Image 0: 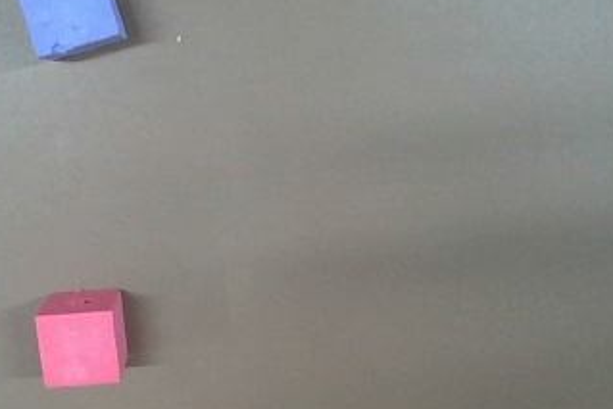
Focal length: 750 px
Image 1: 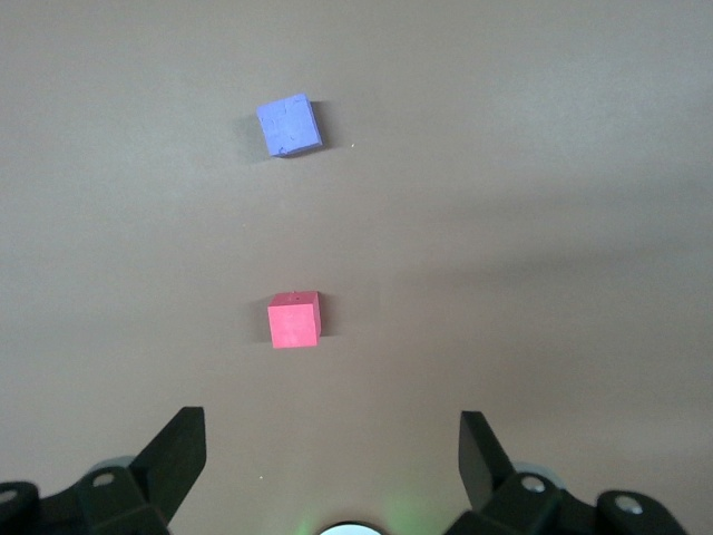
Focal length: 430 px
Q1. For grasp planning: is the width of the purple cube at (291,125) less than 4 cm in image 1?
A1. Nope

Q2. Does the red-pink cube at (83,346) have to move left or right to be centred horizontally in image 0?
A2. Right

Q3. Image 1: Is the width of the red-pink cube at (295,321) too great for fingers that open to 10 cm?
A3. Nope

